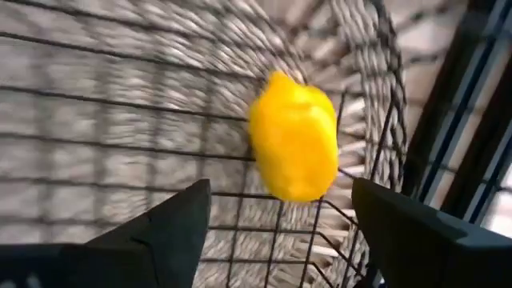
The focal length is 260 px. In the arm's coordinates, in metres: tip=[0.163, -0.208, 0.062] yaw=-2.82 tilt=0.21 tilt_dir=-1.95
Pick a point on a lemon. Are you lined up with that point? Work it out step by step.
Lemon: pixel (295, 147)
Where the gripper would land: (275, 171)
Offset right in the picture ~ 0.009 m
Offset up in the picture ~ 0.013 m
Picture right, in the arm's axes = (cos(yaw), sin(yaw)) = (cos(-2.82), sin(-2.82)) = (-0.949, -0.316)
Picture up, in the arm's axes = (-sin(yaw), cos(yaw)) = (0.316, -0.949)
Move = offset right * picture right + offset up * picture up = 0.009 * (-0.949, -0.316) + 0.013 * (0.316, -0.949) = (-0.004, -0.015) m
Target = tip + move = (0.163, -0.208) + (-0.004, -0.015) = (0.159, -0.223) m
Distance to move = sqrt((-0.004)**2 + (-0.015)**2) = 0.016 m
Lined up (within 0.02 m)? 0.016 < 0.02, so yes
